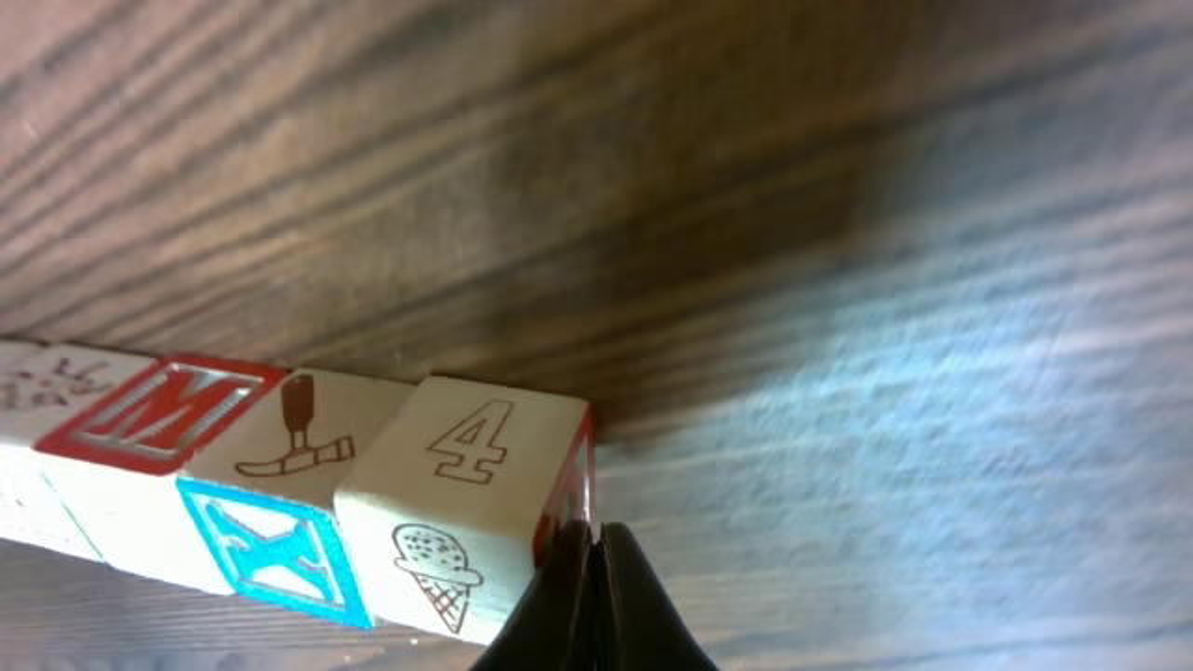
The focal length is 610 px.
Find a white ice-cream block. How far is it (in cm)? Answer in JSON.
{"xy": [457, 494], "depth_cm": 8.5}
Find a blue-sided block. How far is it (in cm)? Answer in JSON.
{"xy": [271, 537], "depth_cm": 9.6}
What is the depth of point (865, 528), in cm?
10.1
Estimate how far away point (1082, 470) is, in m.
0.085
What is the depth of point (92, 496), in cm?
10.4
